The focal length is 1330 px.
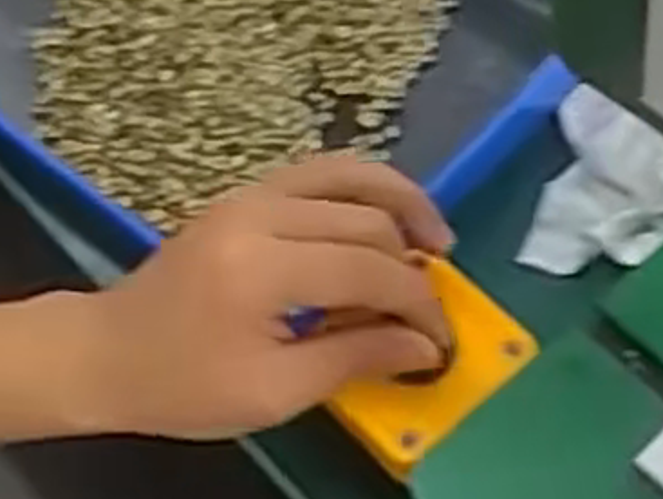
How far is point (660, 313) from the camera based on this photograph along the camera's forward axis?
0.495m

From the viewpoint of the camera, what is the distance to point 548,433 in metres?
0.452

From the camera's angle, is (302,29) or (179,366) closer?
(179,366)

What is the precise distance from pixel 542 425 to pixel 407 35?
237mm

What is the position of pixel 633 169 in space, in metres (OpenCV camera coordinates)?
(0.133, -0.035, 0.579)

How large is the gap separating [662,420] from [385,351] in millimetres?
96

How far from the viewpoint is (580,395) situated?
1.494 feet

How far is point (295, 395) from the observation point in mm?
455

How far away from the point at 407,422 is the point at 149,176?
19.0 cm

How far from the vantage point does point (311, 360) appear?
0.453 meters

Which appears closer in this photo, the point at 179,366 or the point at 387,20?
the point at 179,366

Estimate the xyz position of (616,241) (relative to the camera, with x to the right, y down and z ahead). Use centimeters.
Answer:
(11.9, -0.3, 54.9)

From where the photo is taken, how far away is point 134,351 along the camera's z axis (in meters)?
0.459

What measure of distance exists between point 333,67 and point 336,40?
0.050ft

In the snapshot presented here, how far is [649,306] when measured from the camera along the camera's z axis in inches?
19.64

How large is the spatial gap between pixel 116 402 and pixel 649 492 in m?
0.183

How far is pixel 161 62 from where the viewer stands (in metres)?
0.628

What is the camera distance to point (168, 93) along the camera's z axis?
2.015 feet

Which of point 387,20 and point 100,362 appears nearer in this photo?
point 100,362

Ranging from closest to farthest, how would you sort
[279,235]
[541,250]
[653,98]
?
[653,98] < [279,235] < [541,250]

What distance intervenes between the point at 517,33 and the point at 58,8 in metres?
0.226

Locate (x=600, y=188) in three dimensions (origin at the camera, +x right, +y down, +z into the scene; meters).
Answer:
(0.118, -0.026, 0.576)

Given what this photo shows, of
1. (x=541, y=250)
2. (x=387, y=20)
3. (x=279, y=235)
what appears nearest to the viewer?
(x=279, y=235)
